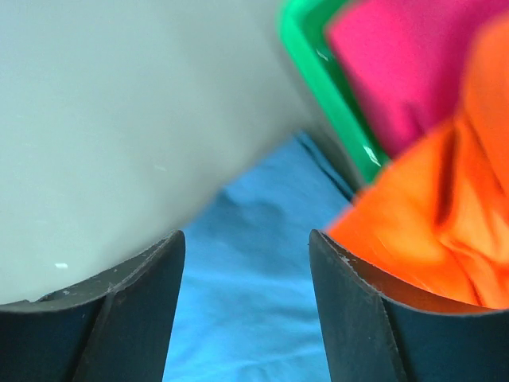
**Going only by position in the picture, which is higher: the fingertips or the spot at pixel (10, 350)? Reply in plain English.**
In the picture, the fingertips appear higher than the spot at pixel (10, 350).

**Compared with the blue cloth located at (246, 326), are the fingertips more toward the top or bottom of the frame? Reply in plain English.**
The fingertips are closer to the top edge than the blue cloth located at (246, 326).

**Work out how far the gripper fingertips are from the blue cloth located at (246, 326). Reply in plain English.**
That's about 156 millimeters.

